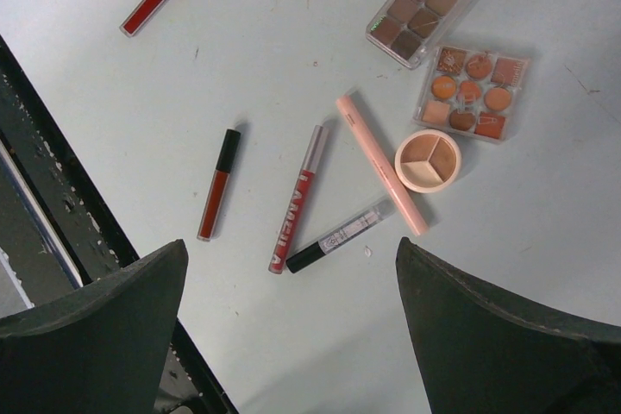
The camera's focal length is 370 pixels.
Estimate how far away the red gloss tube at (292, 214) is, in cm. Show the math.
Real size ≈ 13.2 cm
Opposite edges: (273, 272), (323, 127)
Apparent size = √((323 - 273)² + (272 - 127)²) = 153 px
Distance = focal length · real size / apparent size = 370 · 13.2 / 153 = 31.9 cm
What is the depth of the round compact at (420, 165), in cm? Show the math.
Real size ≈ 4.9 cm
Opposite edges: (400, 179), (454, 143)
Apparent size = √((454 - 400)² + (179 - 143)²) = 65 px
Distance = focal length · real size / apparent size = 370 · 4.9 / 65 = 27.9 cm
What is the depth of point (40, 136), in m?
0.40
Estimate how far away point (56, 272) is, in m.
0.39
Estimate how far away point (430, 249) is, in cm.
30.3
